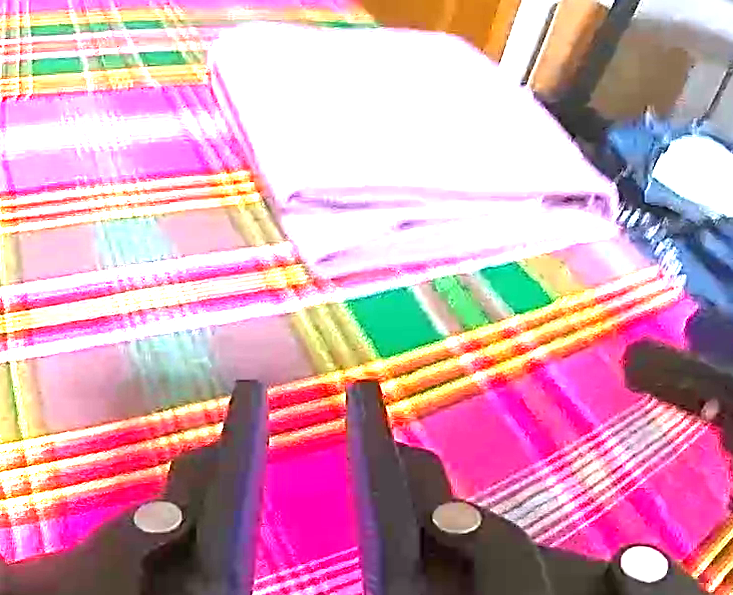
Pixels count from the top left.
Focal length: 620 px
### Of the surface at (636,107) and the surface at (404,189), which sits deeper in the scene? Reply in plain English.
It would be the surface at (636,107).

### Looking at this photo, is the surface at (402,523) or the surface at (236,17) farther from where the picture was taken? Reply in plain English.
The farther one is the surface at (236,17).

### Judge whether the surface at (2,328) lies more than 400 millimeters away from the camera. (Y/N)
N

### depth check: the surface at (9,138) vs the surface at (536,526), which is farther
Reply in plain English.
The surface at (9,138) is more distant.

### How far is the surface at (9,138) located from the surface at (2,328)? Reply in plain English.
Close to 144 millimeters.

